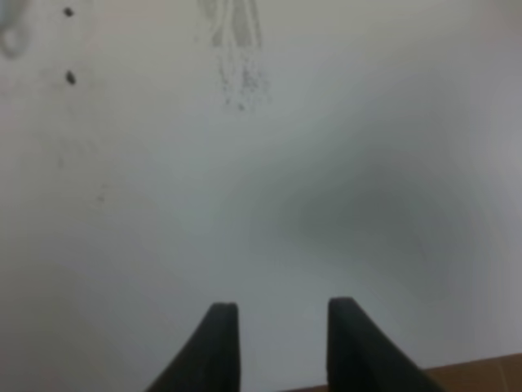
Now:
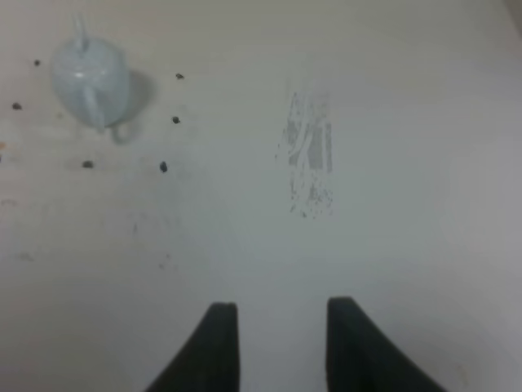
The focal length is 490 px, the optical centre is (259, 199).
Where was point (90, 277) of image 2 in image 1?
[24, 225]
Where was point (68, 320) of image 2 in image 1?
[16, 275]
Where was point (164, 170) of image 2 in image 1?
[71, 81]
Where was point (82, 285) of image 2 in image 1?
[19, 235]
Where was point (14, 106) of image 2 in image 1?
out of view
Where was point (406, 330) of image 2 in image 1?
[359, 214]
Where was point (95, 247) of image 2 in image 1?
[19, 190]
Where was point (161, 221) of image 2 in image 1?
[85, 146]
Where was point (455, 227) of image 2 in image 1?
[402, 88]
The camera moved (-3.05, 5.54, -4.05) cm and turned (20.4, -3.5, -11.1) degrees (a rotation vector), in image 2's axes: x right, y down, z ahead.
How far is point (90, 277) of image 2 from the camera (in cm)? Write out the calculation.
In image 1: (24, 225)
Lens distortion: small
Without the rotation = (24, 225) rotated by (-20.4, 3.5, 11.1) degrees = (27, 360)
Parallax in y = 360 − 277 = 83 px
Pixels from centre = 360 − 199 = 161 px
Depth = (focal length × move down − pixels from centre × move ahead) / parallax = (490 × 5.54 − 161 × (-4.05)) / 83 = (2714.6 − (-652.05)) / 83 = 3366.65 / 83 = 40.6 cm
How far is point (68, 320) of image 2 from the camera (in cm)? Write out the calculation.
In image 1: (16, 275)
Lens distortion: small
Without the rotation = (16, 275) rotated by (-20.4, 3.5, 11.1) degrees = (0, 413)
Parallax in y = 413 − 320 = 93 px
Pixels from centre = 413 − 199 = 214 px
Depth = (focal length × move down − pixels from centre × move ahead) / parallax = (490 × 5.54 − 214 × (-4.05)) / 93 = (2714.6 − (-866.7)) / 93 = 3581.3 / 93 = 38.5 cm
